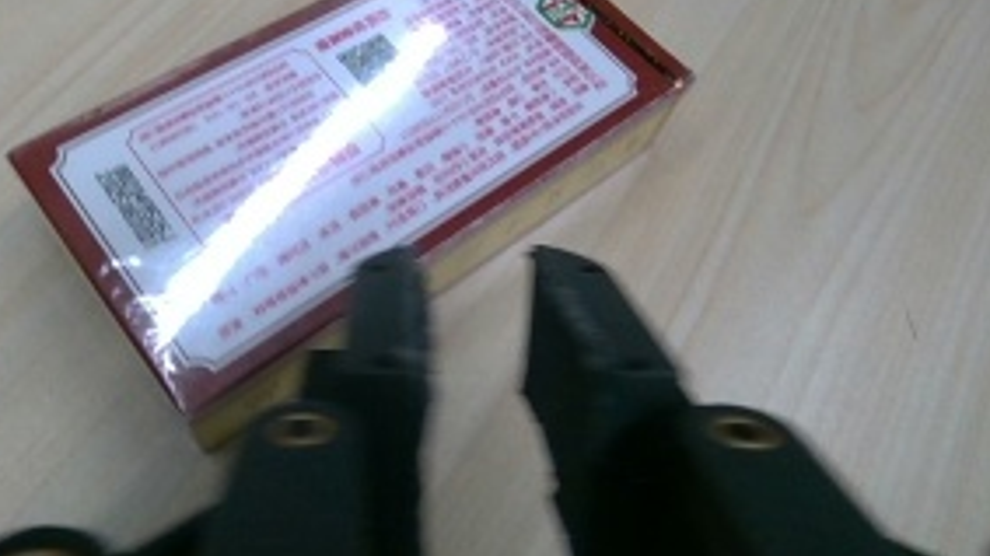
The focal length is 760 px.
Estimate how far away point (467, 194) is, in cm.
13.9
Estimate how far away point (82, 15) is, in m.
0.175
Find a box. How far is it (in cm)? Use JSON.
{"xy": [428, 106], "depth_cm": 14.6}
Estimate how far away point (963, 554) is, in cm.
14.3
